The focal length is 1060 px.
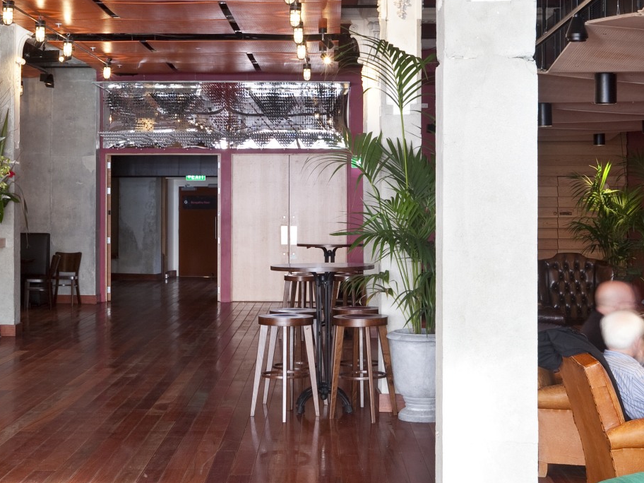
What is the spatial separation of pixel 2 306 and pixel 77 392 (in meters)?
4.18

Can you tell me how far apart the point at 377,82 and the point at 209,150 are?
846 cm

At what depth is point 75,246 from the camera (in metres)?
17.4

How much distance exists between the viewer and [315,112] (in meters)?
17.5

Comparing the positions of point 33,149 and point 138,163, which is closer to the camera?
point 33,149

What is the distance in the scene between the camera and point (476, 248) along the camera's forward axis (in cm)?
346

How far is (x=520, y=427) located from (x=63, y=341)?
30.5 ft

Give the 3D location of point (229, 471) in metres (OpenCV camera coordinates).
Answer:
(-0.53, 1.30, 6.15)

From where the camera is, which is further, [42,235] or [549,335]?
[42,235]

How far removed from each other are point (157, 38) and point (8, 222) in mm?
2937

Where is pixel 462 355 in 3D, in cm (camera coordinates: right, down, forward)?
(45, 36, 346)

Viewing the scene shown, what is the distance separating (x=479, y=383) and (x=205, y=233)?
1847cm

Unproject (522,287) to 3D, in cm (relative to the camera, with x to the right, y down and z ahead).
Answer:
(65, 14, 346)

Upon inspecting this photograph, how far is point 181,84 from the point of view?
17432 millimetres

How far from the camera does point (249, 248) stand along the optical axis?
17.5 metres

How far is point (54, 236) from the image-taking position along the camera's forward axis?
688 inches

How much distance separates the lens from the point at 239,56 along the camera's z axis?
15036 mm

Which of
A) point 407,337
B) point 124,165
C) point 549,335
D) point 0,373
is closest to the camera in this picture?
point 549,335

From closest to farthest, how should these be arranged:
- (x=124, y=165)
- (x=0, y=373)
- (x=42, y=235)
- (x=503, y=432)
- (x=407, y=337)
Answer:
(x=503, y=432) → (x=407, y=337) → (x=0, y=373) → (x=42, y=235) → (x=124, y=165)

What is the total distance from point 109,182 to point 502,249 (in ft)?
48.5

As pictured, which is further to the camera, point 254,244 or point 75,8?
point 254,244

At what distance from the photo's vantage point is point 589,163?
16.6m

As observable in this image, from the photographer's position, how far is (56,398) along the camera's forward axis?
8.46 m
